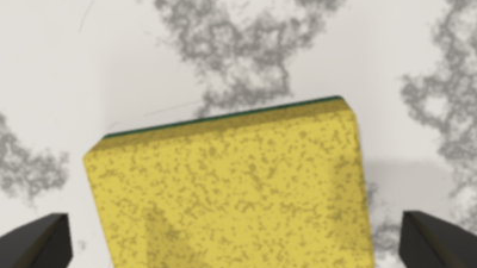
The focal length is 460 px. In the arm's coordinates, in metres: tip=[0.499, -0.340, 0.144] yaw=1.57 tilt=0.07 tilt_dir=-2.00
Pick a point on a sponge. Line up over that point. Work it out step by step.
Sponge: at (234, 200)
Spot straight below the gripper: (241, 169)
Error right in the picture ≈ -0.003 m
Error up in the picture ≈ -0.013 m
Picture right, in the arm's axes = (cos(yaw), sin(yaw)) = (cos(1.57), sin(1.57)) = (0.001, 1.000)
Picture up, in the arm's axes = (-sin(yaw), cos(yaw)) = (-1.000, 0.001)
Move = error right * picture right + error up * picture up = -0.003 * (0.001, 1.000) + (-0.013) * (-1.000, 0.001) = (0.013, -0.003) m
New position = tip + move = (0.499, -0.340) + (0.013, -0.003) = (0.512, -0.343) m
Length of the move = sqrt(0.013^2 + (-0.003)^2) = 0.013 m
Lined up already (within 0.02 m)? 0.013 < 0.02, so yes
